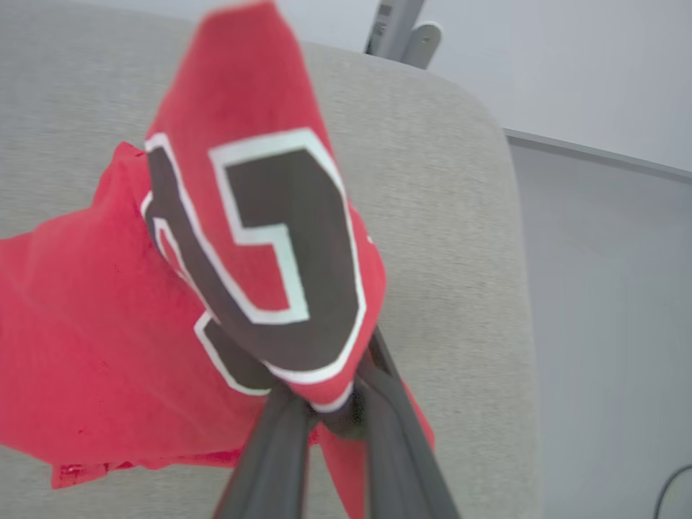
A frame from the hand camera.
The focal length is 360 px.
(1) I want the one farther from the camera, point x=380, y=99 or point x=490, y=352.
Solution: point x=380, y=99
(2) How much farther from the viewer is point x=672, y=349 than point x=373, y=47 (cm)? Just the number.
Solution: 27
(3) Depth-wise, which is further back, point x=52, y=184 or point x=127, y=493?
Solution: point x=52, y=184
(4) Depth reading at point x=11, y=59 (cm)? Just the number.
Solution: 25
